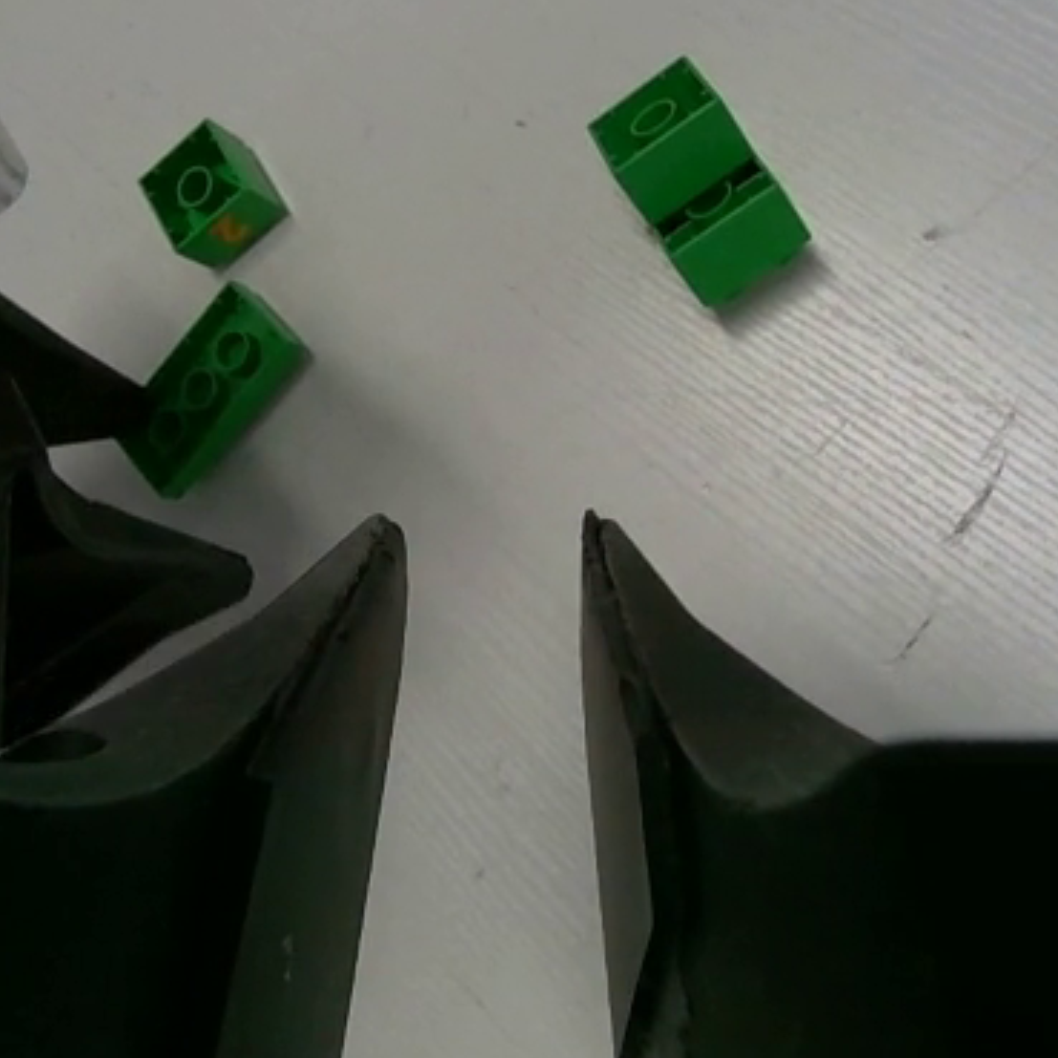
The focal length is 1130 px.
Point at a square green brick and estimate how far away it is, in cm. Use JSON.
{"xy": [669, 141], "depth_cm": 27.2}
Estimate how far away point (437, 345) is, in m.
0.332
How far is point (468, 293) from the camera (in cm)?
33.1
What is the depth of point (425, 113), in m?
0.347
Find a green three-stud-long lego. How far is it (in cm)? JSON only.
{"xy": [706, 199], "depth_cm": 28.3}
